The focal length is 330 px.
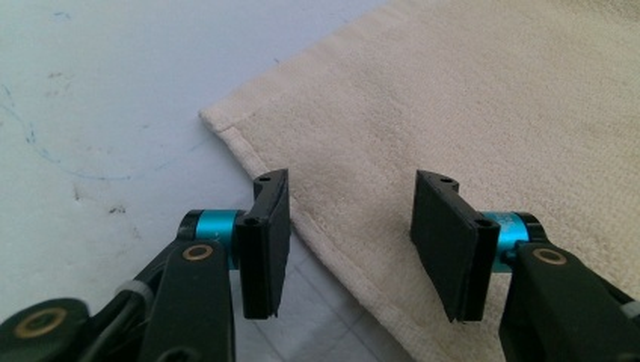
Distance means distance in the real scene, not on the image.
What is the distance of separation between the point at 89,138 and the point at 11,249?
0.042 meters

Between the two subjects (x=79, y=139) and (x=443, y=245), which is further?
(x=79, y=139)

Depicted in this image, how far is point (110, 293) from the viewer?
0.095 m

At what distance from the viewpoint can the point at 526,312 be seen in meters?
0.064

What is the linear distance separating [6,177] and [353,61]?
0.441ft

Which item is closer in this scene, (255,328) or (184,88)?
(255,328)

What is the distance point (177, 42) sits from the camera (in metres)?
0.140

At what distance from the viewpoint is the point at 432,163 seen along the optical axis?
109mm

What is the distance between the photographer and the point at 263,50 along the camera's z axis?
0.142 meters

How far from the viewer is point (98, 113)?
0.397 feet

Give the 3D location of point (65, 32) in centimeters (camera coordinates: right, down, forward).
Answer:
(-10.7, -6.3, 13.6)

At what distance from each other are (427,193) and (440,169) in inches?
1.02

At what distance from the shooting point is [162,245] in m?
0.103

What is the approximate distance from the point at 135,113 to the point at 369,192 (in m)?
0.092

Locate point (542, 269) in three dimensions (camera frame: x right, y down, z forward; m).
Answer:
(0.043, 0.017, 0.063)

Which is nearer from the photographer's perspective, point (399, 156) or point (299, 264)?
point (299, 264)

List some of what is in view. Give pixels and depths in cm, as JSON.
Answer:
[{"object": "towel", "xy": [489, 97], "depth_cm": 14.3}]

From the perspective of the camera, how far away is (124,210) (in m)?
0.106
